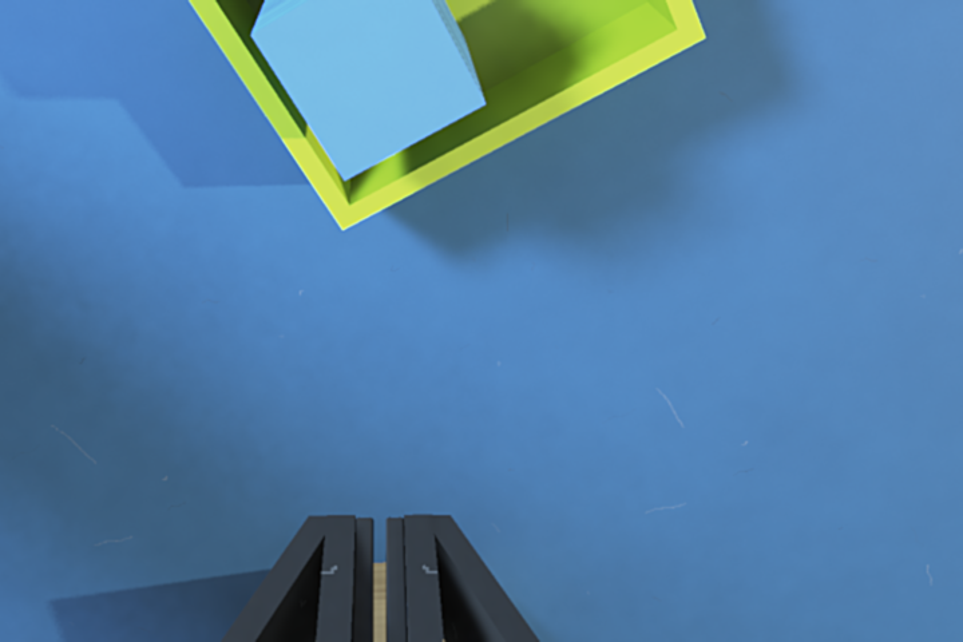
Operator: How far are you from the block at (369, 72)? Measure from the fingertips.
Robot: 14.3cm
Operator: Camera-to-point at (811, 109) range?
Robot: 27.1cm
Operator: Is the point at (98, 495) less than 50cm away from the gripper tips or not? Yes or no?
Robot: yes
